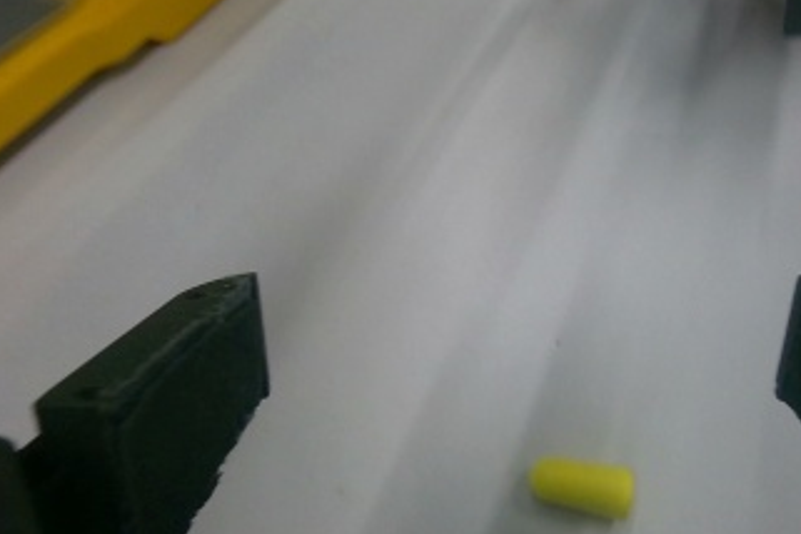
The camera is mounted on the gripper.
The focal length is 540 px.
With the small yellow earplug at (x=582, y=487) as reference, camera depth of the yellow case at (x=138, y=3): farther.
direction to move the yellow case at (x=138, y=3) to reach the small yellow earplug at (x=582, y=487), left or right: right
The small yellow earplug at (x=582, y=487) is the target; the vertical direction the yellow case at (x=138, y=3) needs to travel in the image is down.
